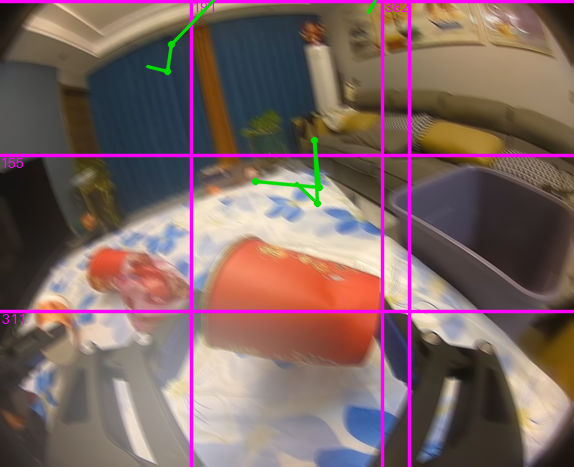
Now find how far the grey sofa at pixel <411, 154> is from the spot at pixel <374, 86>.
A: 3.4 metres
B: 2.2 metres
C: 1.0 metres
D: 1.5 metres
D

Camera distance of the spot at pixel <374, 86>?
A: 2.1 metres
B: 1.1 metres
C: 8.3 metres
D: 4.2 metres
A

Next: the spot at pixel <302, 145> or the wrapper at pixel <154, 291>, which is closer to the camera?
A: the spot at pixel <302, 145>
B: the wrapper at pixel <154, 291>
B

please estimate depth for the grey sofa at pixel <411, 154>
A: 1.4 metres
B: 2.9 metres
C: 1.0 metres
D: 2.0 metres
A

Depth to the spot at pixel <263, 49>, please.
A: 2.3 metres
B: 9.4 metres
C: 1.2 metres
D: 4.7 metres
A

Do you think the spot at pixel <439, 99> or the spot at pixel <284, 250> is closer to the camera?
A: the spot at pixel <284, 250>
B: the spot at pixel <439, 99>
A

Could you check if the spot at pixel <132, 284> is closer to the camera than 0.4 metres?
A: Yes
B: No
A

